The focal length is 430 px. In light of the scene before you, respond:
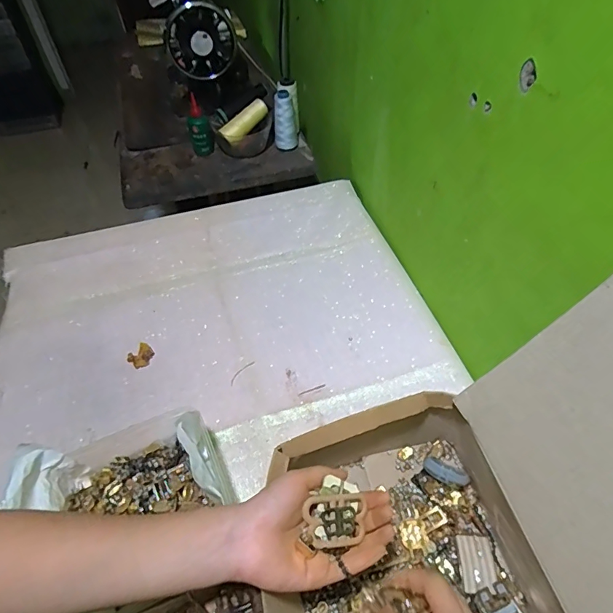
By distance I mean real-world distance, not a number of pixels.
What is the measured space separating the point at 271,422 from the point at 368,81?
515 millimetres

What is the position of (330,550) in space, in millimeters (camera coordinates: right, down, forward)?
(19, 193, 343)

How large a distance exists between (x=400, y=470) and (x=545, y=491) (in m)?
0.166

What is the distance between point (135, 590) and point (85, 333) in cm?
41.9

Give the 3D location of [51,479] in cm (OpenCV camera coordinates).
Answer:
(-25.2, 17.0, 42.7)

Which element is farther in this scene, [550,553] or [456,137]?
[456,137]

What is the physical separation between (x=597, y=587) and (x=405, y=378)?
287 millimetres

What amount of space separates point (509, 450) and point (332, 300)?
1.107 ft

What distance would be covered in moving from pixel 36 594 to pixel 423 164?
0.563m

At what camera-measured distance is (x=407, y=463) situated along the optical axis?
1.583 ft

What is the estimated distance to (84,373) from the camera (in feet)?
1.912

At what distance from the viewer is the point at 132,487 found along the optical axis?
0.448 meters

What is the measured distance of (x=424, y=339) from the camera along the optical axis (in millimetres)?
589

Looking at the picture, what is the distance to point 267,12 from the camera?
3.579 ft

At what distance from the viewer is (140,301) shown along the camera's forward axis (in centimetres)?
66.2

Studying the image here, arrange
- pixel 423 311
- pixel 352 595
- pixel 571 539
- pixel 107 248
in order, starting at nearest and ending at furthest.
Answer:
pixel 571 539 → pixel 352 595 → pixel 423 311 → pixel 107 248

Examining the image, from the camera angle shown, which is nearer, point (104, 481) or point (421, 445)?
point (104, 481)

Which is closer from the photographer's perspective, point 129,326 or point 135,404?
point 135,404

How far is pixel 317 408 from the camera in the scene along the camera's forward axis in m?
0.540

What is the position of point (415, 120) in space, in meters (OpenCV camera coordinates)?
(0.140, -0.240, 0.559)

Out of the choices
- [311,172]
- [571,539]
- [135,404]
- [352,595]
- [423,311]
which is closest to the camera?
[571,539]

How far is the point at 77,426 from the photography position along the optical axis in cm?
53.9

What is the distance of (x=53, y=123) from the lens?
7.294ft
